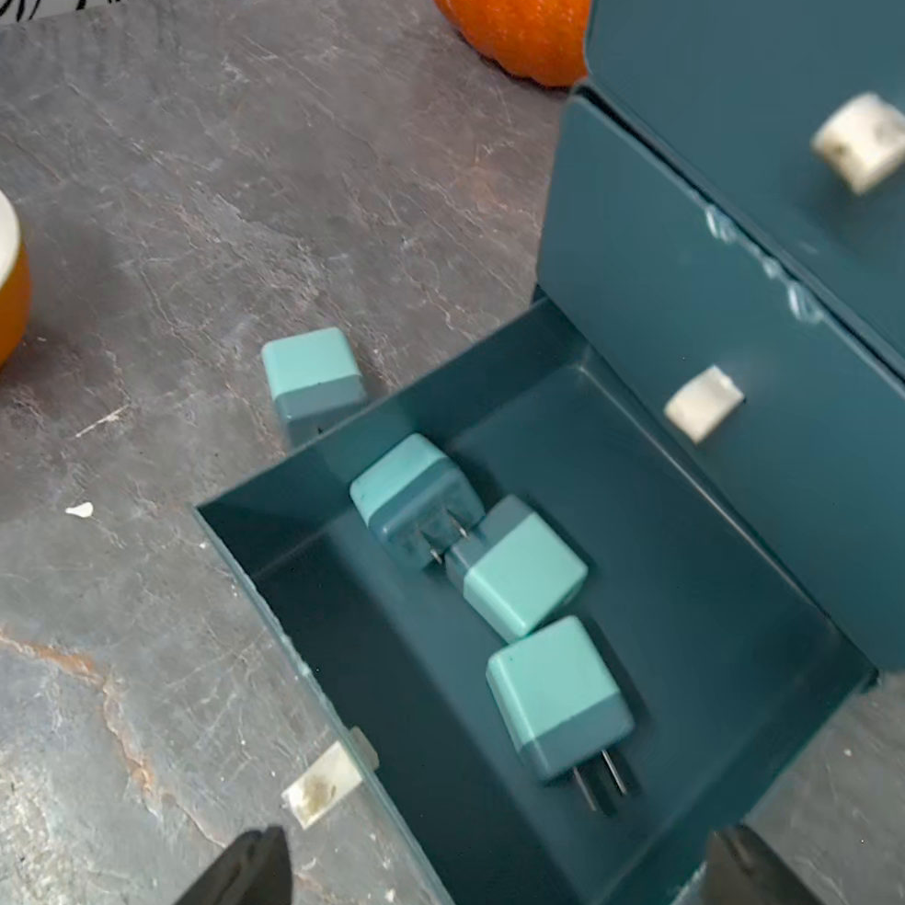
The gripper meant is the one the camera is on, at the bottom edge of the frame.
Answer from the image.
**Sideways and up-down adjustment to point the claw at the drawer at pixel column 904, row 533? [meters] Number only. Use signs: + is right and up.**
+0.106, +0.010

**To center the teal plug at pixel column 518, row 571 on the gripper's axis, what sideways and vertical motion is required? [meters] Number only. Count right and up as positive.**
+0.007, -0.043

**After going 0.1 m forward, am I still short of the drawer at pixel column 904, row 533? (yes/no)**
no

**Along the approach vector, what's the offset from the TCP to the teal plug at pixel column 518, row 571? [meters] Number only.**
0.146

